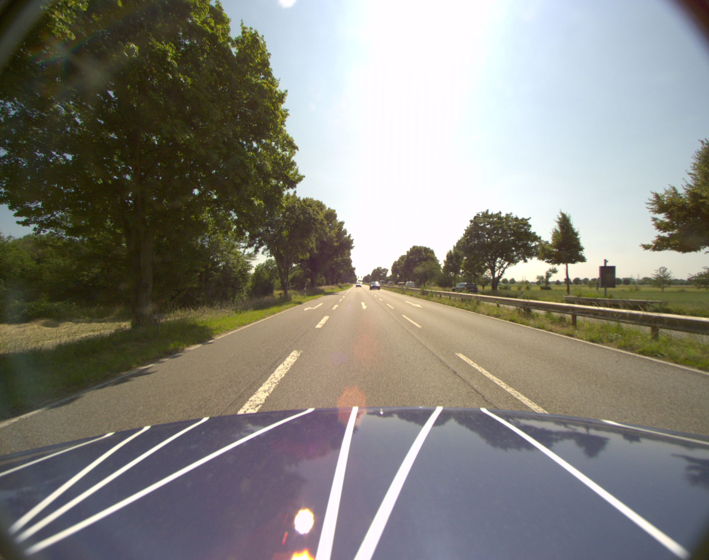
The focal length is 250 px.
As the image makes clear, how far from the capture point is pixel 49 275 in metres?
24.8

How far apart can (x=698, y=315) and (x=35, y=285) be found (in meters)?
45.7

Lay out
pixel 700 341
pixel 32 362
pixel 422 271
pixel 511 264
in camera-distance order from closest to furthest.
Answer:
pixel 700 341 → pixel 32 362 → pixel 511 264 → pixel 422 271

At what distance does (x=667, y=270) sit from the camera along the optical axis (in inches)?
2604

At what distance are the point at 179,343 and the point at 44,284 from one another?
25922 mm

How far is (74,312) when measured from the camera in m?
18.3

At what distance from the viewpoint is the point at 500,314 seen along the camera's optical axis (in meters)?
10.0

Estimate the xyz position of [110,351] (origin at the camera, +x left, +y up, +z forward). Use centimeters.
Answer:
(616, -172, 625)

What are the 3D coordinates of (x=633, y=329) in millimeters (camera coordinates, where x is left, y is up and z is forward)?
(-6306, -1048, 5655)

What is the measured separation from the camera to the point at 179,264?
28.5ft

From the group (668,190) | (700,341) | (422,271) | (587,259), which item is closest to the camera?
(700,341)

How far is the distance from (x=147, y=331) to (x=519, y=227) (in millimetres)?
37064

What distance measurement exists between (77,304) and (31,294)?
8.64ft

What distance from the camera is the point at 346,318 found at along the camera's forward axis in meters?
11.6

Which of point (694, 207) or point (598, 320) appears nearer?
point (598, 320)

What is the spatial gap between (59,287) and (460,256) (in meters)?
45.0

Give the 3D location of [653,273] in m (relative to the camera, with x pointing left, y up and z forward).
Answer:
(-81.47, 2.59, 68.24)

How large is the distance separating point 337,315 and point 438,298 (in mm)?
8812

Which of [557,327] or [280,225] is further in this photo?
[280,225]

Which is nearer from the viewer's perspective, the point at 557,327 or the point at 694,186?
the point at 557,327

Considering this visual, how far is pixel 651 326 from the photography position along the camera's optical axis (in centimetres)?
537

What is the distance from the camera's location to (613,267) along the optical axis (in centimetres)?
1660

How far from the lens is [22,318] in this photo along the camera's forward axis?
1751 cm
